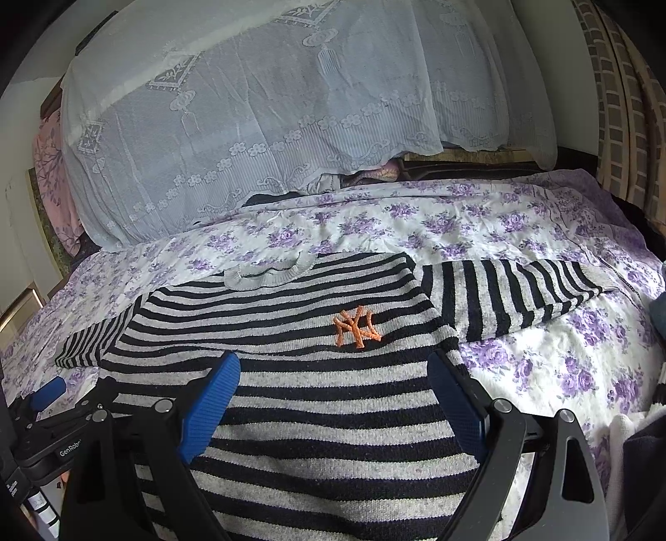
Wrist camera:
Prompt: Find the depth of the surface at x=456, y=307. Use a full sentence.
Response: Along the camera's viewing axis, the surface at x=456, y=307 is 24.2 centimeters out.

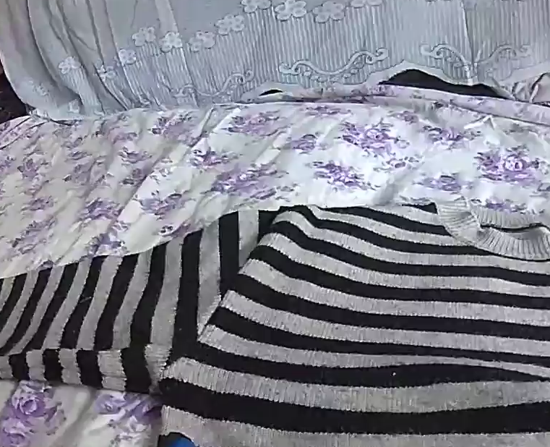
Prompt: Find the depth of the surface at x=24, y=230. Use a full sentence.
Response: Along the camera's viewing axis, the surface at x=24, y=230 is 45.2 centimeters out.

